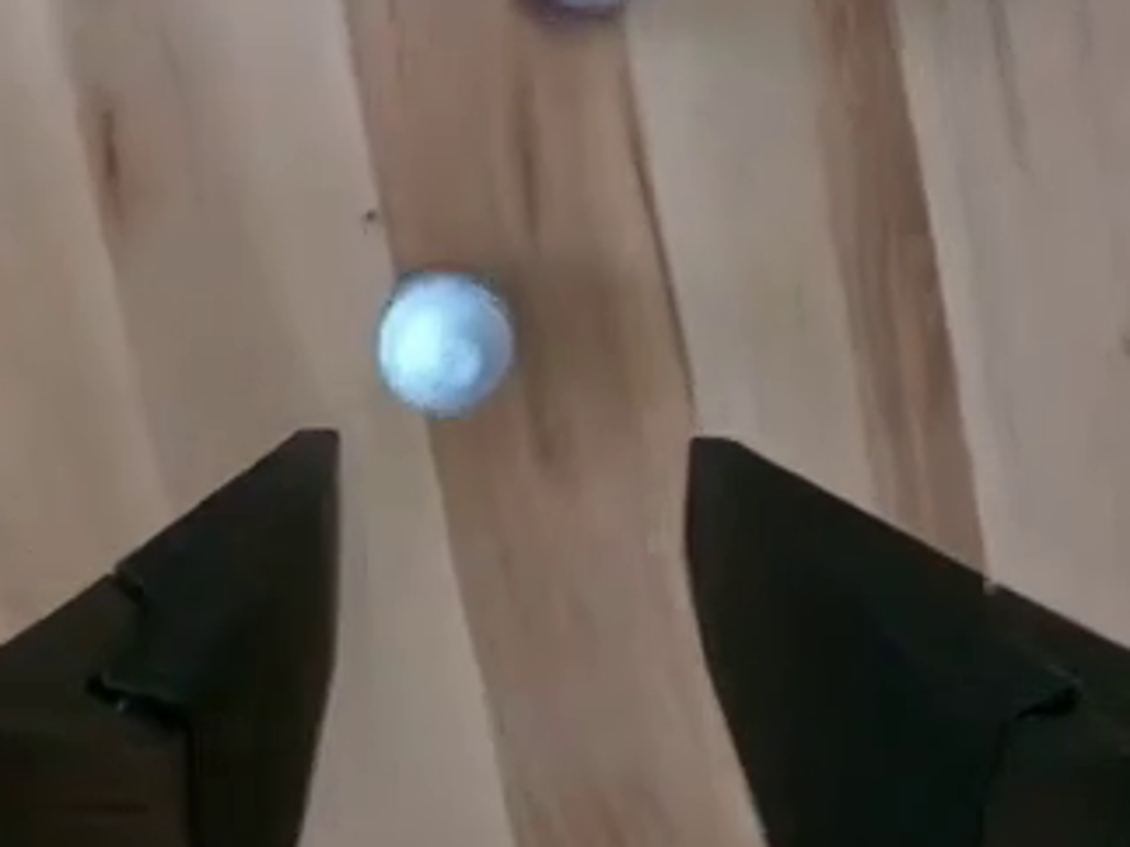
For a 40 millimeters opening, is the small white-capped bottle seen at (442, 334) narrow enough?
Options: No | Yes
Yes
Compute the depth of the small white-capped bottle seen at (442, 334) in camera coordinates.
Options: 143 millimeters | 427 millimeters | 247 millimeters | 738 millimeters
143 millimeters
